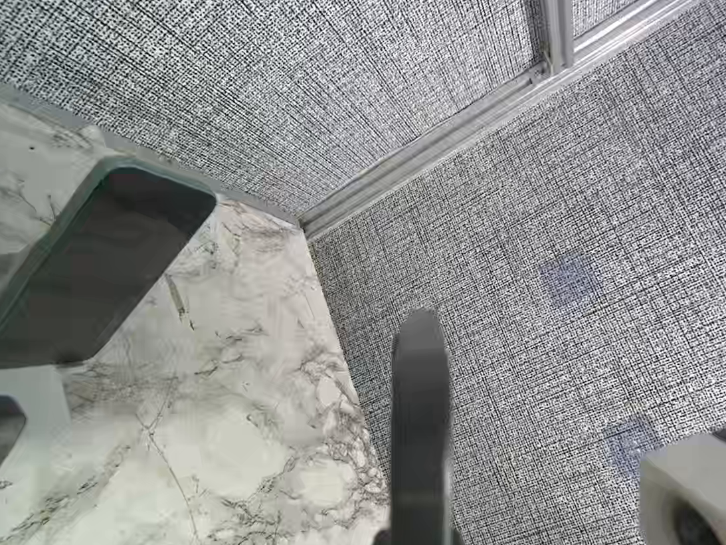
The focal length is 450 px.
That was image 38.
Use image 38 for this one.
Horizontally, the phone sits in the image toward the left.
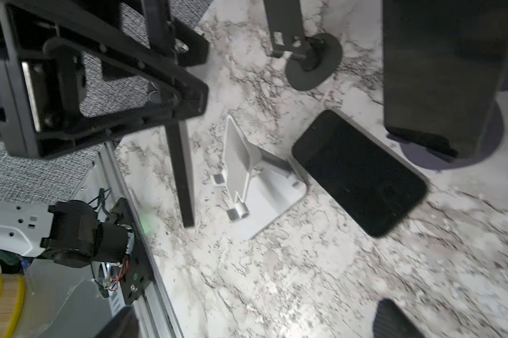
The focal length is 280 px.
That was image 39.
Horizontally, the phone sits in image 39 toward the right.
